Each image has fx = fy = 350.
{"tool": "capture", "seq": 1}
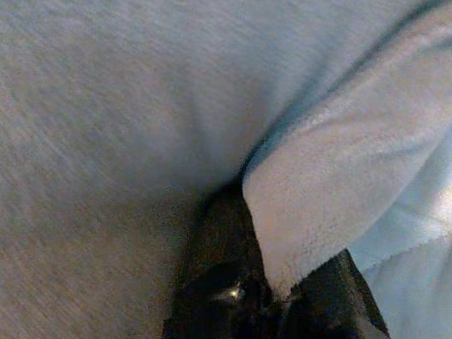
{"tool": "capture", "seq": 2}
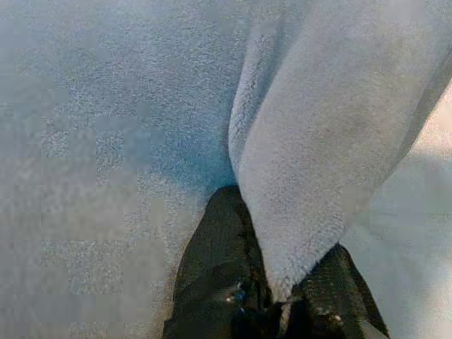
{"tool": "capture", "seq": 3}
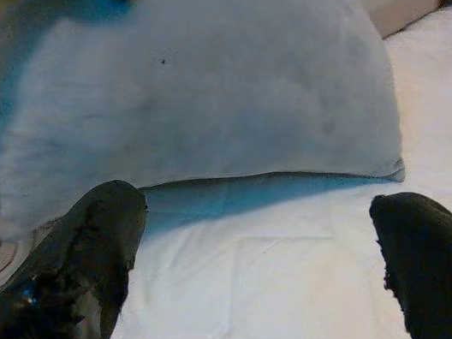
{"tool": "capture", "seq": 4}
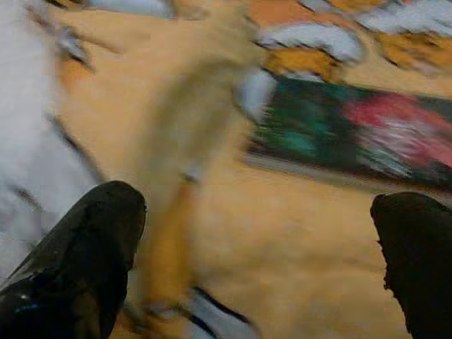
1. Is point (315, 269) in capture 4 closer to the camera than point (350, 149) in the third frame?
Yes
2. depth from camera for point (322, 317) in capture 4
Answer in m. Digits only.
0.235
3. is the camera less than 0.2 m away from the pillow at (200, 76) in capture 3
No
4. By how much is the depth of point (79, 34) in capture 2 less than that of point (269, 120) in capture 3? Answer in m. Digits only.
0.200
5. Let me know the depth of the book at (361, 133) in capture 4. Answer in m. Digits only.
0.314
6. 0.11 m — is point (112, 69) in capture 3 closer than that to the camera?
No
